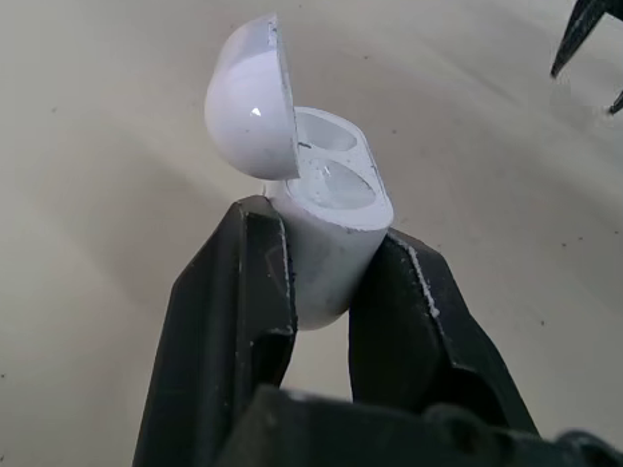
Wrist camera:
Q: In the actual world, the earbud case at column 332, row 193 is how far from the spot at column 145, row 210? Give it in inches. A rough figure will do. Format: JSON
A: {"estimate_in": 3}
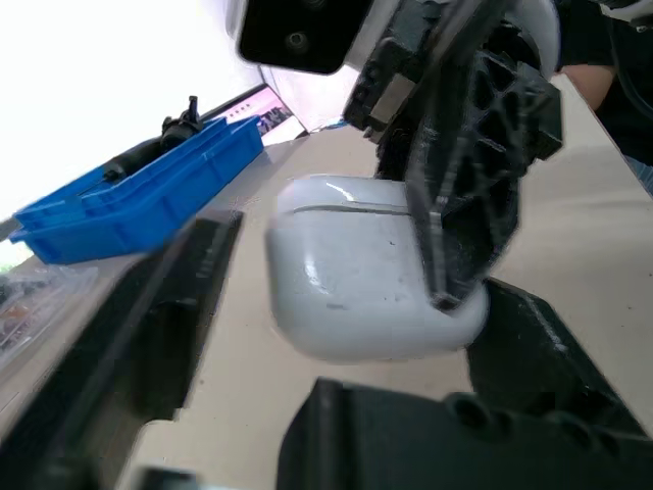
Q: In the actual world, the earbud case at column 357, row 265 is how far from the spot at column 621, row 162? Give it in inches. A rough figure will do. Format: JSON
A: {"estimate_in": 12}
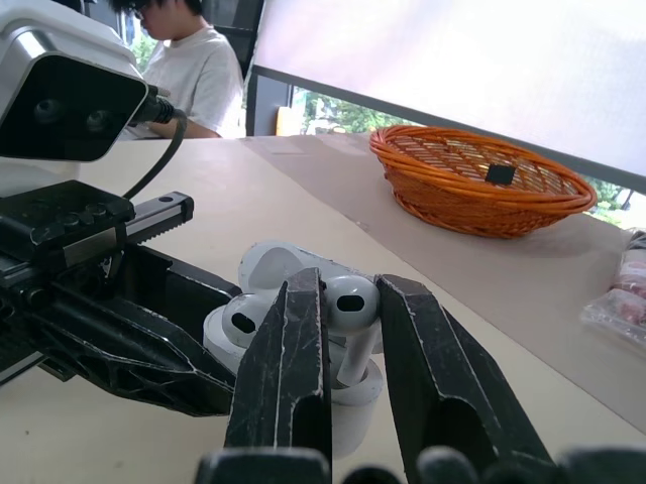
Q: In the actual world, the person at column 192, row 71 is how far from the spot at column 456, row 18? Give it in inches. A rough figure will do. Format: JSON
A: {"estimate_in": 27}
